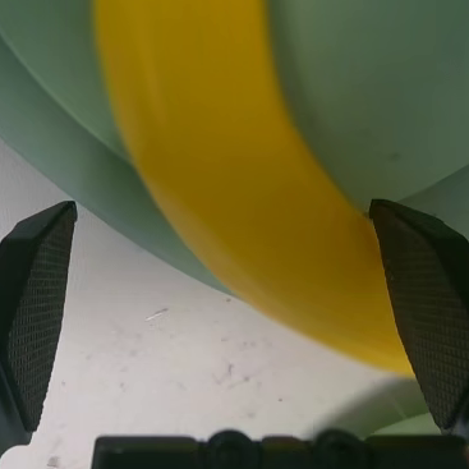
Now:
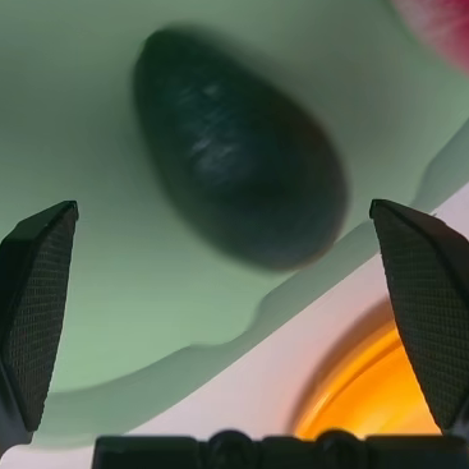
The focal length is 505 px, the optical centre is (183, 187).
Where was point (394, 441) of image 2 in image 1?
on the gripper
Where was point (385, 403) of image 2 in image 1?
out of view
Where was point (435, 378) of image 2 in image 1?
on the gripper
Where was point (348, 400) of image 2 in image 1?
out of view
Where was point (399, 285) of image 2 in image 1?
on the gripper
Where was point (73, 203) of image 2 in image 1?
on the gripper
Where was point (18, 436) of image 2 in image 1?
on the gripper
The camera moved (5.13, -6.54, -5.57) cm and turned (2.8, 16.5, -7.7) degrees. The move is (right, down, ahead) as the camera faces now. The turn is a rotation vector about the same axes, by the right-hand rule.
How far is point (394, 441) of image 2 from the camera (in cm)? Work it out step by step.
Match in image 1: it moves with the camera, so can't triangulate
Depth ≈ 6.2 cm
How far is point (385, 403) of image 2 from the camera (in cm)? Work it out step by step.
Match in image 1: out of view, so can't triangulate
Depth ≈ 23.7 cm
